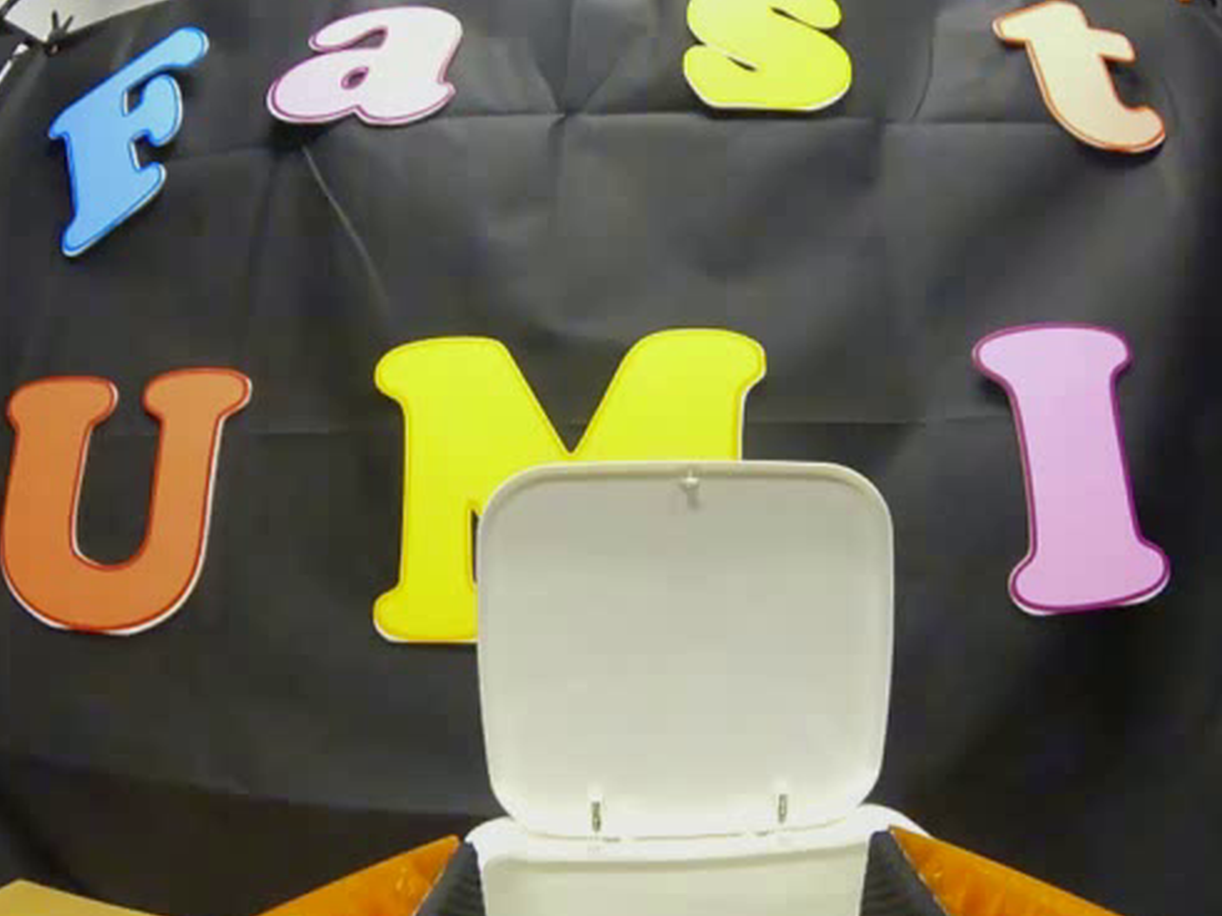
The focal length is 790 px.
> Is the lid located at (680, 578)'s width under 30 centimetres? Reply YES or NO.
YES
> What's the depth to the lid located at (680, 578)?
It's 30.7 centimetres away.
